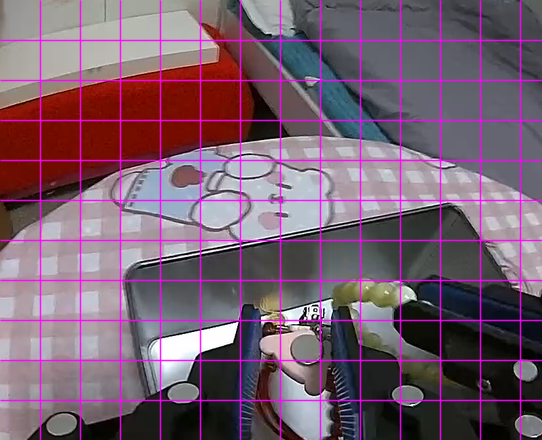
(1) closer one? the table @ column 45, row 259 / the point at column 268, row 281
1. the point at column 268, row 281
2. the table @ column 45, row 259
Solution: 1
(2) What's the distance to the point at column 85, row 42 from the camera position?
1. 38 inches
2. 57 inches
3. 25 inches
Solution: 1
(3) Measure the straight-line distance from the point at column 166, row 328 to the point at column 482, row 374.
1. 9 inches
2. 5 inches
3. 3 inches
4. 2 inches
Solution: 2
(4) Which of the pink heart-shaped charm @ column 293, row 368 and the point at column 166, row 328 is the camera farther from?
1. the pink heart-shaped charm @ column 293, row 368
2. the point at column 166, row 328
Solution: 2
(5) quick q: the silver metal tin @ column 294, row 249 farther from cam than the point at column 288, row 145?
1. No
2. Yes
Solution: 1
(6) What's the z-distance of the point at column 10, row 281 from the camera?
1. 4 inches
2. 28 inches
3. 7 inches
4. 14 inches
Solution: 3
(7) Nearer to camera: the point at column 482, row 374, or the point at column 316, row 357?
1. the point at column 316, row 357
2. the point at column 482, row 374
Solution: 2
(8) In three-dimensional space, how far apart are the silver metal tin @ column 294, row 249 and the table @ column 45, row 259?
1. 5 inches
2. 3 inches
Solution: 1
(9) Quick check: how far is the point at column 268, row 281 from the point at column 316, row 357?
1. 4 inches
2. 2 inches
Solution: 2
